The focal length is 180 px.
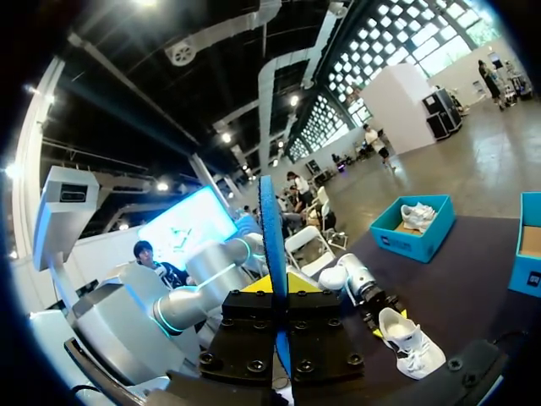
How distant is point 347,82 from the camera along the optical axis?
5423mm

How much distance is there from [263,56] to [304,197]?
4386 millimetres

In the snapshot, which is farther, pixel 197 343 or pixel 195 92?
pixel 195 92

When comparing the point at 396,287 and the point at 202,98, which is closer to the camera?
the point at 396,287

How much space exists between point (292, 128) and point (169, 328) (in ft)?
27.16

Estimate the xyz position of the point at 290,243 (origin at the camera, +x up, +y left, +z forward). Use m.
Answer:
(-0.406, -0.091, 2.033)

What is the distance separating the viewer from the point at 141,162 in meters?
4.33

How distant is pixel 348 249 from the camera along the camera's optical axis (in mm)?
1063

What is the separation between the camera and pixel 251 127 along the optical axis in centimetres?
688.1

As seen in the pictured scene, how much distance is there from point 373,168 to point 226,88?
5527mm

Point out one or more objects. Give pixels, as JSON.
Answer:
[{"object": "insole", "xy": [272, 238]}]

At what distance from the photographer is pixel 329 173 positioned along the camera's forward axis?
23.709 ft

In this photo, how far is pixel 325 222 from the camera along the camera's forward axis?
8.605 feet

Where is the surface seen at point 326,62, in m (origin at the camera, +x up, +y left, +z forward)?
(5.872, -1.780, 5.230)

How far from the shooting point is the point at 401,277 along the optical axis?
22.37 inches

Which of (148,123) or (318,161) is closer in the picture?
(148,123)

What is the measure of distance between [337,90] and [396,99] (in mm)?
3172

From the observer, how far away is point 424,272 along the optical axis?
495mm
